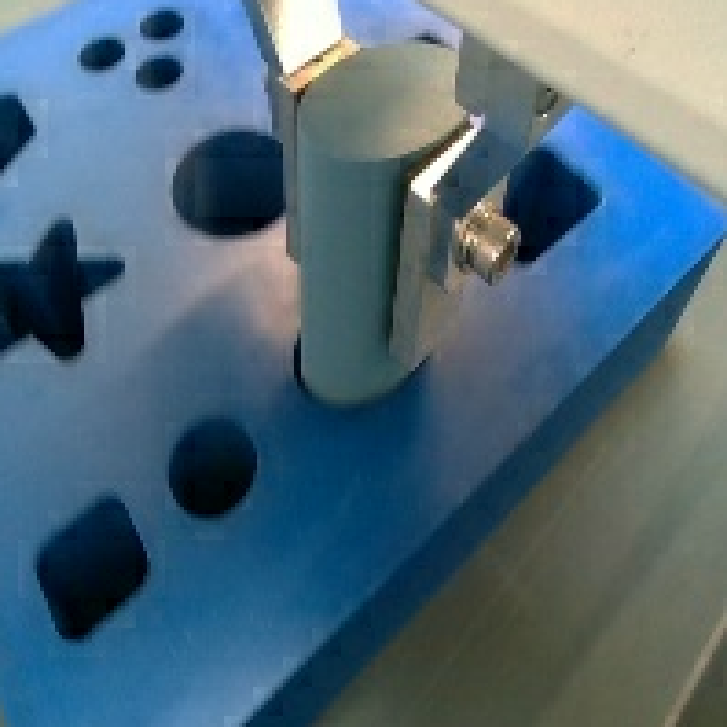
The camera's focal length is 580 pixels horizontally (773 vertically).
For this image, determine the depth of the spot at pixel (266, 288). around 172 millimeters
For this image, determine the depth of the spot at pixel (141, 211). around 185 millimeters
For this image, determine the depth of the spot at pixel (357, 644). around 146 millimeters
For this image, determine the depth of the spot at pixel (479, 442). around 150 millimeters
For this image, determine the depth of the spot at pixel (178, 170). around 196 millimeters
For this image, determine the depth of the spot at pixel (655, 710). around 168 millimeters
